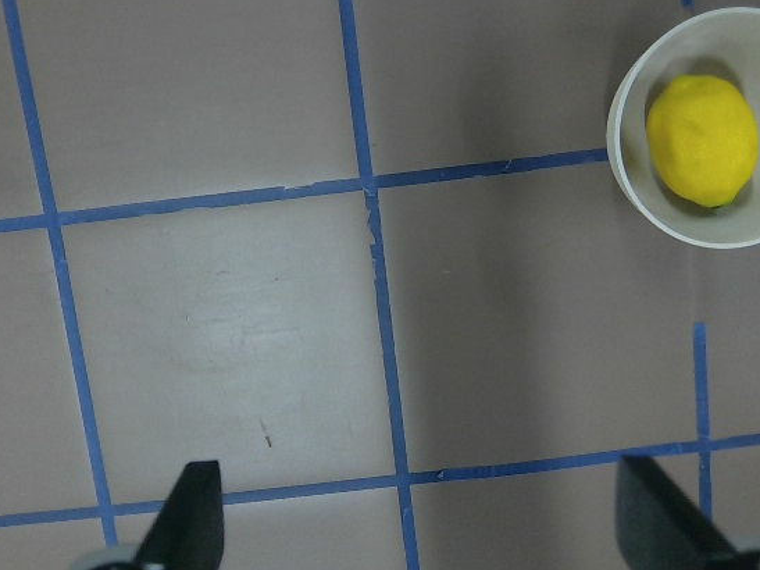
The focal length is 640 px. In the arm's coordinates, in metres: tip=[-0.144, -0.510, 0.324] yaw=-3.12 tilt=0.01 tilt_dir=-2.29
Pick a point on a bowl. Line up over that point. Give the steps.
Bowl: at (748, 46)
Where the gripper would land: (381, 269)
Error right in the picture: about 0.252 m
Error up in the picture: about 0.154 m
Picture right, in the arm's axes = (cos(yaw), sin(yaw)) = (cos(-3.12), sin(-3.12)) = (-1.000, -0.022)
Picture up, in the arm's axes = (-sin(yaw), cos(yaw)) = (0.022, -1.000)
Move = error right * picture right + error up * picture up = 0.252 * (-1.000, -0.022) + 0.154 * (0.022, -1.000) = (-0.249, -0.160) m
Target = tip + move = (-0.144, -0.510) + (-0.249, -0.160) = (-0.393, -0.670) m
Distance to move = sqrt((-0.249)^2 + (-0.160)^2) = 0.296 m
Lined up to begin with (within 0.02 m)? 0.296 >= 0.02, so no
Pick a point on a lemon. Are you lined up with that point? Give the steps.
Lemon: at (702, 132)
Where the gripper would land: (381, 269)
Error right in the picture: about 0.209 m
Error up in the picture: about 0.095 m
Picture right, in the arm's axes = (cos(yaw), sin(yaw)) = (cos(-3.12), sin(-3.12)) = (-1.000, -0.022)
Picture up, in the arm's axes = (-sin(yaw), cos(yaw)) = (0.022, -1.000)
Move = error right * picture right + error up * picture up = 0.209 * (-1.000, -0.022) + 0.095 * (0.022, -1.000) = (-0.207, -0.100) m
Target = tip + move = (-0.144, -0.510) + (-0.207, -0.100) = (-0.351, -0.610) m
Distance to move = sqrt((-0.207)^2 + (-0.100)^2) = 0.230 m
Lined up (within 0.02 m)? 0.230 >= 0.02, so no
